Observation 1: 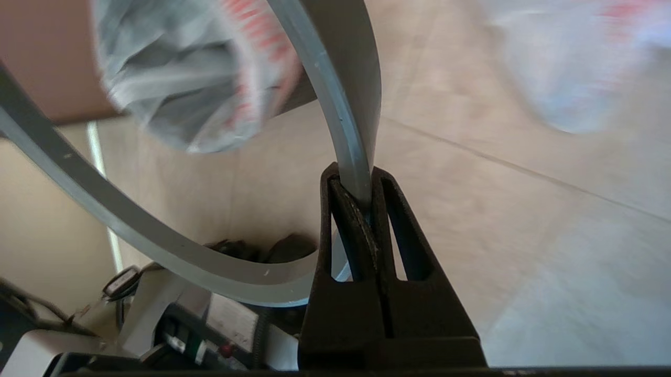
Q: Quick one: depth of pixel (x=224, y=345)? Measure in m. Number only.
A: 0.544
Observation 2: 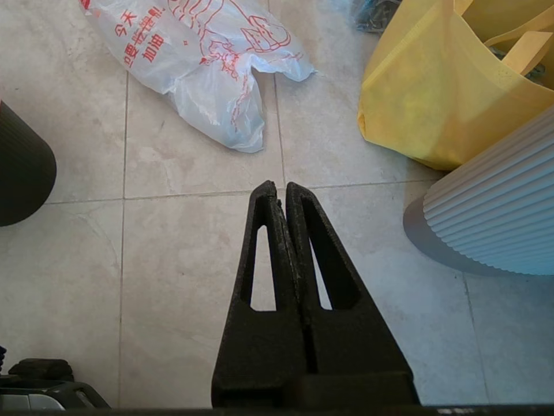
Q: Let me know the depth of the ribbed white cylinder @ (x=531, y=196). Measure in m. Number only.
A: 0.392
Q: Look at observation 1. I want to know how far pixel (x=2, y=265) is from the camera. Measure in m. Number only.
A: 0.836
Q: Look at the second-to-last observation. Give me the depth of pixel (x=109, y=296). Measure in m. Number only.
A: 0.540
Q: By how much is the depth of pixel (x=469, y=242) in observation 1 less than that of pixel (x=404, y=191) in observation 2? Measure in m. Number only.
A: 0.113
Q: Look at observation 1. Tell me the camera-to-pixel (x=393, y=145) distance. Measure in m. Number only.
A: 0.586
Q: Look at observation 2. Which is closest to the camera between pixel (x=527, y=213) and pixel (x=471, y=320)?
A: pixel (x=527, y=213)
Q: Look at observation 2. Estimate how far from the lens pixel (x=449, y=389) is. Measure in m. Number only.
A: 0.618
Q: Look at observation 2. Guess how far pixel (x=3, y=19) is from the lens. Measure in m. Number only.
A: 0.755
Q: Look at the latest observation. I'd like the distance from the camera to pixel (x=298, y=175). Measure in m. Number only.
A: 0.705
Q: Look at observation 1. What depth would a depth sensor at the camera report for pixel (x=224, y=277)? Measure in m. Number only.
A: 0.199
